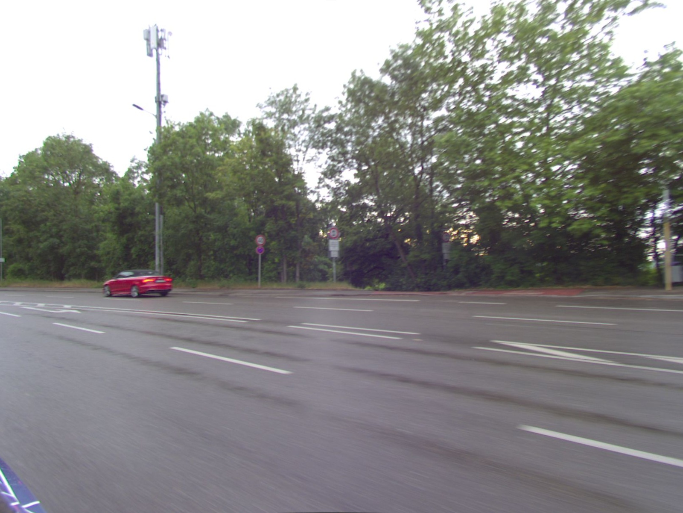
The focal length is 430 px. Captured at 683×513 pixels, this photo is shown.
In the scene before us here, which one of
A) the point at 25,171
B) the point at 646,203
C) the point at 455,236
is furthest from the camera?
the point at 25,171

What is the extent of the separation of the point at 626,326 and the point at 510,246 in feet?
40.2

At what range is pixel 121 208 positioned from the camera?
98.8 feet

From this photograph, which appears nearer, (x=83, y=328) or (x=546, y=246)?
(x=83, y=328)

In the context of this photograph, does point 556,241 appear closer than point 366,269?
Yes

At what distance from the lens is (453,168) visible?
63.6ft

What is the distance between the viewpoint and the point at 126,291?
21.2 meters

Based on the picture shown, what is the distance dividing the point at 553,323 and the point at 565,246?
1030 centimetres

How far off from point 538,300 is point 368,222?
19118 millimetres

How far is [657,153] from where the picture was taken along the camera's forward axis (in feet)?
56.7

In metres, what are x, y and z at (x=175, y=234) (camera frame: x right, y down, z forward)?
(-10.88, -1.38, 27.65)

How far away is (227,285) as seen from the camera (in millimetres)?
24867

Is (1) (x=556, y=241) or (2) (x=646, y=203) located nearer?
(2) (x=646, y=203)

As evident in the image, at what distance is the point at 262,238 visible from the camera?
946 inches

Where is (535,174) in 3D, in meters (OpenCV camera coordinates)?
(10.00, -4.13, 22.15)

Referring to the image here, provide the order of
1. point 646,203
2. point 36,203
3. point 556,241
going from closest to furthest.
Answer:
point 646,203, point 556,241, point 36,203

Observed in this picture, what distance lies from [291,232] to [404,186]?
23.4ft

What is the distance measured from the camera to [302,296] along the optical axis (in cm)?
1921

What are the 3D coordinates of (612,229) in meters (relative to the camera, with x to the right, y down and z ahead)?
(10.98, -1.07, 17.47)

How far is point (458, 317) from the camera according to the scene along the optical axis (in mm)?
10784

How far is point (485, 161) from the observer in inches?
758

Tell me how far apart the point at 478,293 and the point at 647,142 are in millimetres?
7842

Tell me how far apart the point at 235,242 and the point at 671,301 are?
68.7ft
